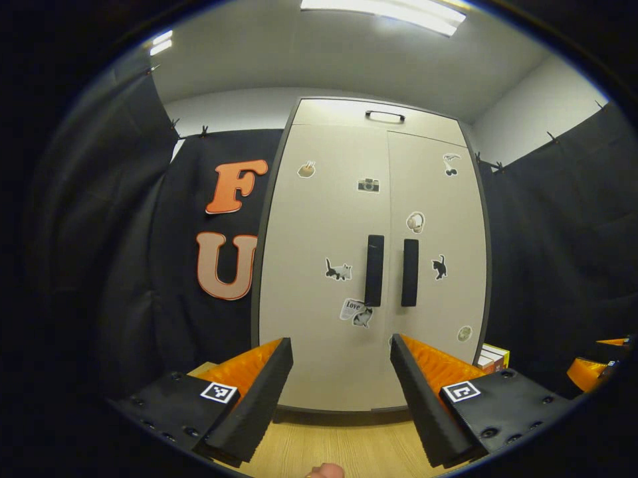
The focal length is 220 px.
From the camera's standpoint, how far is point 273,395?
0.088 m

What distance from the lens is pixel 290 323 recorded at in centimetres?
38.3

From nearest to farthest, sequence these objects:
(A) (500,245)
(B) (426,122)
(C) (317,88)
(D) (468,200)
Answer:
(D) (468,200) < (B) (426,122) < (A) (500,245) < (C) (317,88)

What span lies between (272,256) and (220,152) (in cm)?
92.8

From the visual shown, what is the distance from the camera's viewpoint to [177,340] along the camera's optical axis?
2.473ft

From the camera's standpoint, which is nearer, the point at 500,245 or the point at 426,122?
the point at 426,122

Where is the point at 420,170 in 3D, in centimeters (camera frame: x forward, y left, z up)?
(44.3, -23.8, 18.8)

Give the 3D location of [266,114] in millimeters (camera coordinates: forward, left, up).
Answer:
(1310, 420, 1058)

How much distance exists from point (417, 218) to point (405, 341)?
1.150ft

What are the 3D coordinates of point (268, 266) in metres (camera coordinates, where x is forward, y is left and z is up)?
(0.415, 0.103, -0.062)

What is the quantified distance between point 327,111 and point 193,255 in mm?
855

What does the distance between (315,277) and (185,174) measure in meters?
0.983

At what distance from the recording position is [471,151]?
1.465ft

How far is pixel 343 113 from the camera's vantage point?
519 millimetres

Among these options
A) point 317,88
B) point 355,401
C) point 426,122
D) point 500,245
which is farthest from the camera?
point 317,88

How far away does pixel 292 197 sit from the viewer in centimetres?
44.7

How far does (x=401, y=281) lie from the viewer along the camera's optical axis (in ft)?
1.241

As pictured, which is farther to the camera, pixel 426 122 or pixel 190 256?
pixel 190 256

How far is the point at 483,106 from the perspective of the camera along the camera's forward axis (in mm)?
1160

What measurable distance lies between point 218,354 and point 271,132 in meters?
1.355

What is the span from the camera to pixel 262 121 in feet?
4.235

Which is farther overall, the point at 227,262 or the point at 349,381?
the point at 227,262

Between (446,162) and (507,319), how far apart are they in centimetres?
94.2
